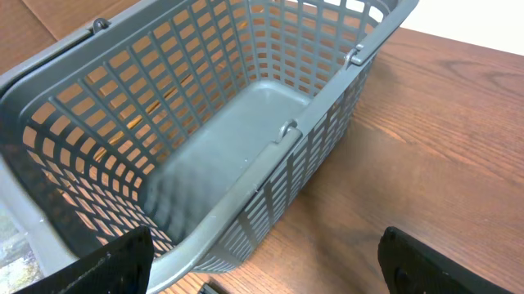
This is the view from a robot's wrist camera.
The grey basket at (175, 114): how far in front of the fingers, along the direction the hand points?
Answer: 0.365 m
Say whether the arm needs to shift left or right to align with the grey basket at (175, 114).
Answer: Left
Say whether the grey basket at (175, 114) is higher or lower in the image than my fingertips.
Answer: Higher
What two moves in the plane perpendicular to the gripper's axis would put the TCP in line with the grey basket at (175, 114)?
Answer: Left: 0.152 m and down: 0.079 m
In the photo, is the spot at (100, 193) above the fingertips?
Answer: Yes
